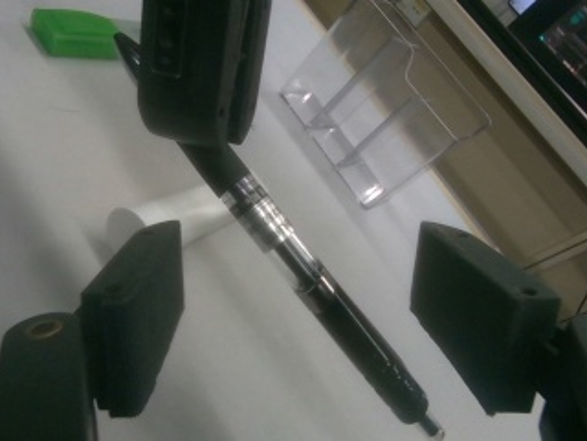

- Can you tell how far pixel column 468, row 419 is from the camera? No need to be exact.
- Approx. 10 in
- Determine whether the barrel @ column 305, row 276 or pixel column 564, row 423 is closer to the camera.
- Pixel column 564, row 423
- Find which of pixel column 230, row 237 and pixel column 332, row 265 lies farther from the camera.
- Pixel column 332, row 265
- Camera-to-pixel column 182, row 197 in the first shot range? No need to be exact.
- Approx. 7 in
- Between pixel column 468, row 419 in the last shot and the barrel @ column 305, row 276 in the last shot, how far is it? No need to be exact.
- Approx. 8 in
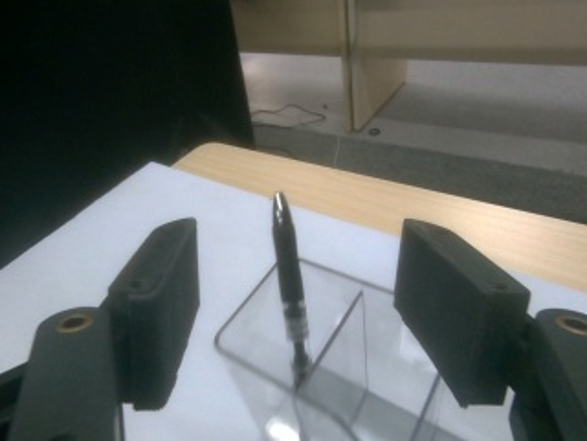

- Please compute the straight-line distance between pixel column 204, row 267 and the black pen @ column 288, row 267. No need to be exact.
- Approx. 7 in
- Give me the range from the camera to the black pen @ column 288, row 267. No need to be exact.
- Approx. 8 in
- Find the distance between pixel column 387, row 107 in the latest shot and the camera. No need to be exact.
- Approx. 78 in
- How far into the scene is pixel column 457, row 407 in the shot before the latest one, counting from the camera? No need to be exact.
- Approx. 10 in
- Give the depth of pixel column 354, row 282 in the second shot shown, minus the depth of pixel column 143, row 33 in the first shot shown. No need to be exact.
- 4 in
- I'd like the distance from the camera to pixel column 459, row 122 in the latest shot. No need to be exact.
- Approx. 70 in
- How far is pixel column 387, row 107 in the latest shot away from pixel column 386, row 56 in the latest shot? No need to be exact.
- Approx. 16 in
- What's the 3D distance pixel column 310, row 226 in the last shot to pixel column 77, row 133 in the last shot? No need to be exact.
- Approx. 26 in
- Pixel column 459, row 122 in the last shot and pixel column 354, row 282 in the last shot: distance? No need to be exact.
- Approx. 71 in
